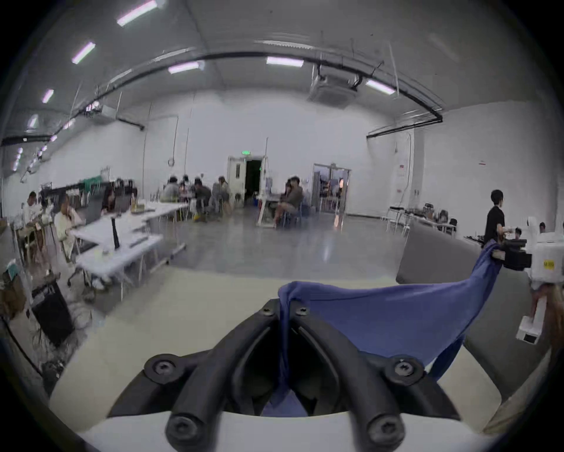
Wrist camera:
**Question:** how far apart the spot at pixel (139, 246) and the spot at pixel (160, 256)
I need it in m. Return JSON.
**Answer:** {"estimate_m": 1.58}

**Question:** What's the camera's distance to the spot at pixel (139, 246)? I need it in m. Return JSON.
**Answer:** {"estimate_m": 0.86}

**Question:** Estimate the camera's range to the spot at pixel (264, 84). I need it in m. Return JSON.
**Answer:** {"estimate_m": 5.28}

**Question:** Estimate the distance between the camera and the spot at pixel (141, 290). I need it in m. Return JSON.
**Answer:** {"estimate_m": 0.78}

**Question:** So is the spot at pixel (375, 114) further from the camera than 3 m, would you say? Return JSON.
**Answer:** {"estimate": true}

**Question:** Estimate depth: the spot at pixel (336, 263). I need it in m. Return JSON.
**Answer:** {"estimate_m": 2.64}

**Question:** camera-to-spot at pixel (160, 256) minus camera-to-spot at pixel (175, 302)? I need it in m. Return JSON.
**Answer:** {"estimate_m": 1.33}

